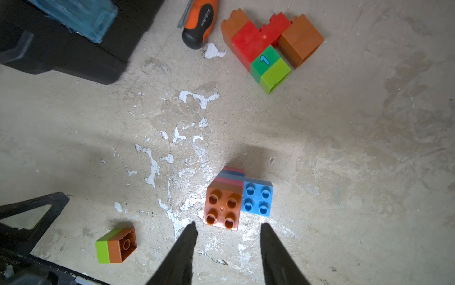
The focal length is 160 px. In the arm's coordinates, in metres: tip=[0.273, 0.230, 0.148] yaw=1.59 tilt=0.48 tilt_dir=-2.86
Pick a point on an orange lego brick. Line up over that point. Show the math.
Orange lego brick: pixel (223, 197)
Going straight down, the gripper lands at: (233, 206)
Offset right in the image ~ -0.009 m
Offset up in the image ~ 0.006 m
Image right, in the arm's axes = (cos(yaw), sin(yaw)) = (cos(1.59), sin(1.59)) = (-0.019, 1.000)
Image up, in the arm's axes = (-sin(yaw), cos(yaw)) = (-1.000, -0.019)
Move = offset right * image right + offset up * image up = -0.009 * (-0.019, 1.000) + 0.006 * (-1.000, -0.019) = (-0.006, -0.009) m
New position = tip + move = (0.273, 0.230) + (-0.006, -0.009) = (0.267, 0.221) m
Length of the move = sqrt((-0.006)**2 + (-0.009)**2) = 0.011 m
Lined up before the move (within 0.02 m)? 0.011 < 0.02, so yes
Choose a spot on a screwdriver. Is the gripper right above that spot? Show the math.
Screwdriver: pixel (199, 14)
Going straight down, the gripper lands at: (233, 206)
Offset right in the image ~ -0.050 m
Offset up in the image ~ 0.200 m
Image right, in the arm's axes = (cos(yaw), sin(yaw)) = (cos(1.59), sin(1.59)) = (-0.019, 1.000)
Image up, in the arm's axes = (-sin(yaw), cos(yaw)) = (-1.000, -0.019)
Move = offset right * image right + offset up * image up = -0.050 * (-0.019, 1.000) + 0.200 * (-1.000, -0.019) = (-0.199, -0.054) m
New position = tip + move = (0.273, 0.230) + (-0.199, -0.054) = (0.074, 0.176) m
Length of the move = sqrt((-0.199)**2 + (-0.054)**2) = 0.206 m
Lined up (within 0.02 m)? 0.206 >= 0.02, so no
